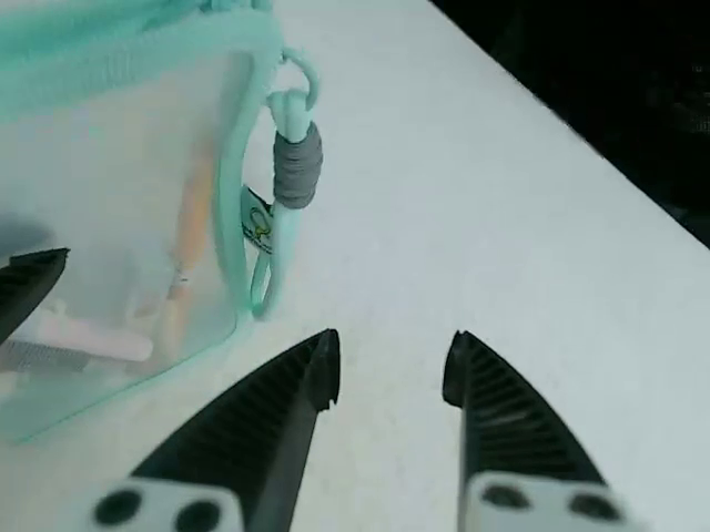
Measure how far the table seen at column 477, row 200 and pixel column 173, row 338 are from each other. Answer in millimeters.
A string stretched from the table seen at column 477, row 200 to pixel column 173, row 338 would measure 222 millimeters.
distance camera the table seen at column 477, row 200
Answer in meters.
From where the picture was taken, the table seen at column 477, row 200 is about 0.359 meters away.
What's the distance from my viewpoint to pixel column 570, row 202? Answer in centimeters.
Pixel column 570, row 202 sits 37.9 centimeters from the camera.
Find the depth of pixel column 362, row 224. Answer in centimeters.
Looking through the camera, pixel column 362, row 224 is about 32.8 centimeters away.
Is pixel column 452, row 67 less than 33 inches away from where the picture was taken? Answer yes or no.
yes
